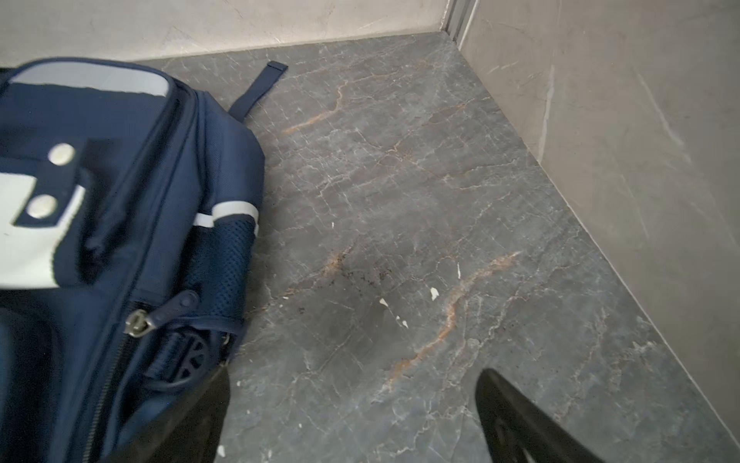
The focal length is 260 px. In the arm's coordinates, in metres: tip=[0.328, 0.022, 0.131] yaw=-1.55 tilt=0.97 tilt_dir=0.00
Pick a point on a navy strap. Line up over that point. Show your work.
Navy strap: pixel (276, 68)
Spot straight below the gripper: (346, 381)
Error right in the picture ~ -0.103 m
Error up in the picture ~ 0.355 m
Picture right, in the arm's axes = (cos(yaw), sin(yaw)) = (cos(-1.55), sin(-1.55)) = (0.021, -1.000)
Picture up, in the arm's axes = (-sin(yaw), cos(yaw)) = (1.000, 0.021)
Move = error right * picture right + error up * picture up = -0.103 * (0.021, -1.000) + 0.355 * (1.000, 0.021) = (0.353, 0.110) m
Goal = tip + move = (0.328, 0.022) + (0.353, 0.110) = (0.681, 0.132) m
Length of the move = sqrt(0.353**2 + 0.110**2) = 0.370 m
Lined up before moving (within 0.02 m)? 0.370 >= 0.02, so no
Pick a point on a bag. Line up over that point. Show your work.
Bag: pixel (132, 169)
Spot straight below the gripper: (346, 381)
Error right in the picture ~ -0.155 m
Error up in the picture ~ 0.124 m
Picture right, in the arm's axes = (cos(yaw), sin(yaw)) = (cos(-1.55), sin(-1.55)) = (0.021, -1.000)
Picture up, in the arm's axes = (-sin(yaw), cos(yaw)) = (1.000, 0.021)
Move = error right * picture right + error up * picture up = -0.155 * (0.021, -1.000) + 0.124 * (1.000, 0.021) = (0.121, 0.158) m
Goal = tip + move = (0.328, 0.022) + (0.121, 0.158) = (0.449, 0.180) m
Length of the move = sqrt(0.121**2 + 0.158**2) = 0.199 m
Lined up before moving (within 0.02 m)? 0.199 >= 0.02, so no
